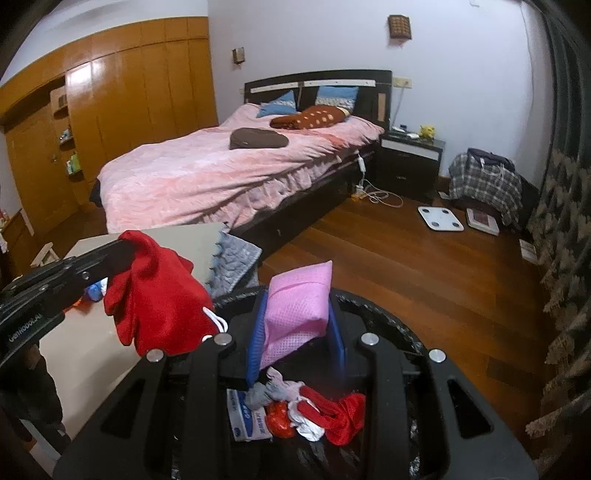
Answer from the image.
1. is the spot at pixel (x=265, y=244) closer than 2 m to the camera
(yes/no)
yes
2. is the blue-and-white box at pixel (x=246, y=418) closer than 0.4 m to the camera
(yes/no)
yes
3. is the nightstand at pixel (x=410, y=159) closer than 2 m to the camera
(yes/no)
yes
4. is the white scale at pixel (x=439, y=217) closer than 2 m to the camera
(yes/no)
yes
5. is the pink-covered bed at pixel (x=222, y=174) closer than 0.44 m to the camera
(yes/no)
no
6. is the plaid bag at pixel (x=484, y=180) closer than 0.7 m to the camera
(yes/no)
no
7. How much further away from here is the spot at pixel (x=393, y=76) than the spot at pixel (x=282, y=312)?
1.32 m
